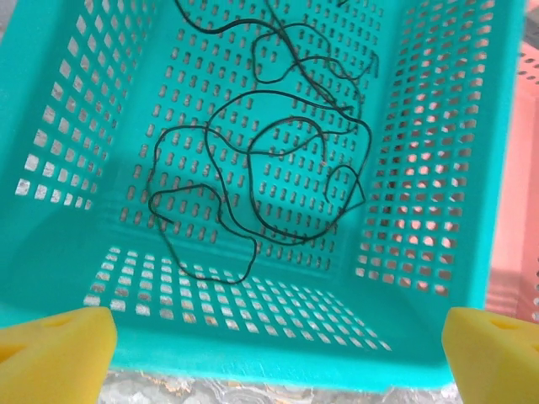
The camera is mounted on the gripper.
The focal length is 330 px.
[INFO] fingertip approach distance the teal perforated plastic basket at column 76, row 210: 0.093 m
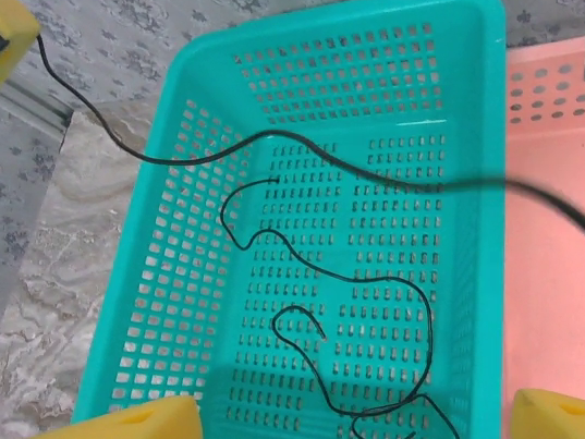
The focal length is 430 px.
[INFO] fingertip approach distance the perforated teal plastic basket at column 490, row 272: 0.123 m
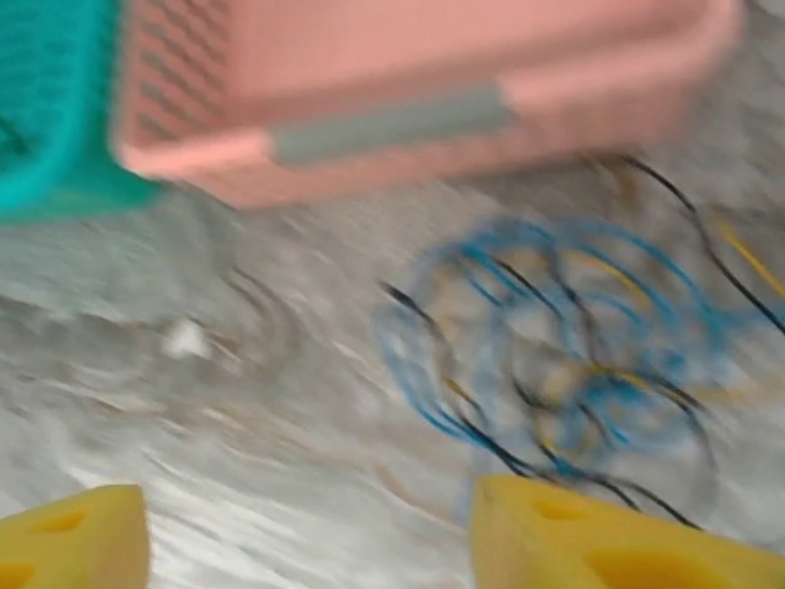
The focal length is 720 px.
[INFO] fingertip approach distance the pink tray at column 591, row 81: 0.138 m
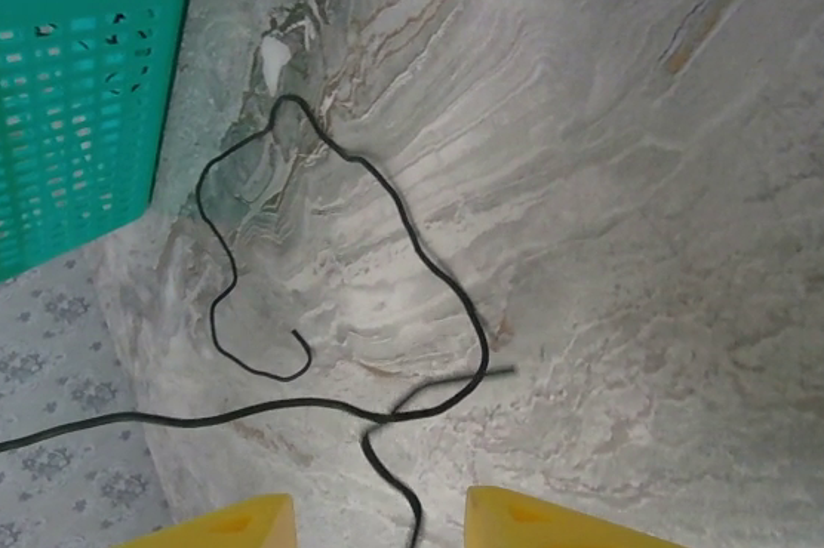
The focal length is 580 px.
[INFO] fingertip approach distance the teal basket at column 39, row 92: 0.176 m
